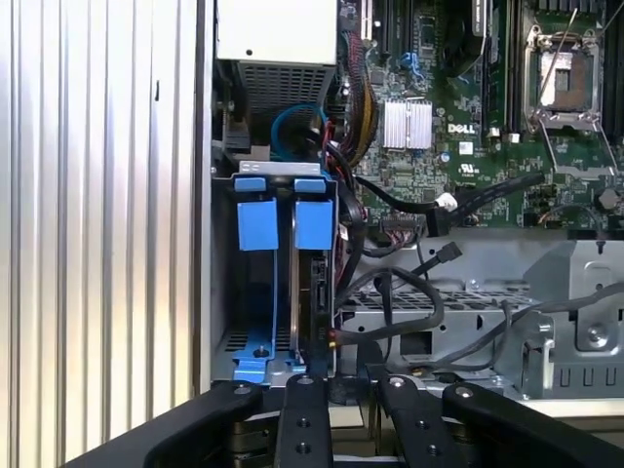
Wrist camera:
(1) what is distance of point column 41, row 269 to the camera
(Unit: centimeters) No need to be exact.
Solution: Looks like 34 centimeters.
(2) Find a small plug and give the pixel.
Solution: column 450, row 253
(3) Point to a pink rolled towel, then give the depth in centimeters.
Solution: There isn't a pink rolled towel in this view.
